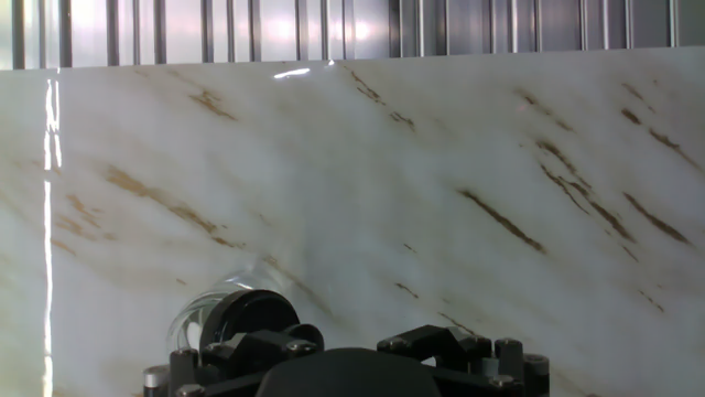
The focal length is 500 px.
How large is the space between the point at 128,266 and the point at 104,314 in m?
0.046

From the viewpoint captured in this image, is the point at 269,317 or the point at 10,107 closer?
the point at 269,317

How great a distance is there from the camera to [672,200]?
43.1 cm

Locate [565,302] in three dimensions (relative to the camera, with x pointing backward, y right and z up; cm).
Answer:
(-42.9, 18.0, -9.3)

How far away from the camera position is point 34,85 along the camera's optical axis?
0.420 m

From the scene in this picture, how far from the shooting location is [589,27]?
0.432 metres

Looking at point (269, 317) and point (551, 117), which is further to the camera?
point (551, 117)

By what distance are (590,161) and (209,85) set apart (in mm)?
332

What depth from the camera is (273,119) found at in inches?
16.70

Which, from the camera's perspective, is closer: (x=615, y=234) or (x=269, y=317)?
(x=269, y=317)

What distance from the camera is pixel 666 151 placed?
1.414 feet

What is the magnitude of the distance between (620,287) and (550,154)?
0.129 meters

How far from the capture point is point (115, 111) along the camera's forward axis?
42.2cm

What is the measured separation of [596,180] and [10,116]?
0.500m

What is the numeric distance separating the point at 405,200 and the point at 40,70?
0.327 metres

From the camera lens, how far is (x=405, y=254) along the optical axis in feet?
1.400

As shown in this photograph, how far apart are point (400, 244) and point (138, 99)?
25.3cm

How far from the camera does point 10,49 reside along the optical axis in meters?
0.421

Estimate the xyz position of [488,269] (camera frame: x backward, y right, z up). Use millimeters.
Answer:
(-428, 114, -65)

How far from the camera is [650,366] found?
43.0cm

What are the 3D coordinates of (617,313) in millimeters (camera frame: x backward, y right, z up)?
(-430, 225, -103)
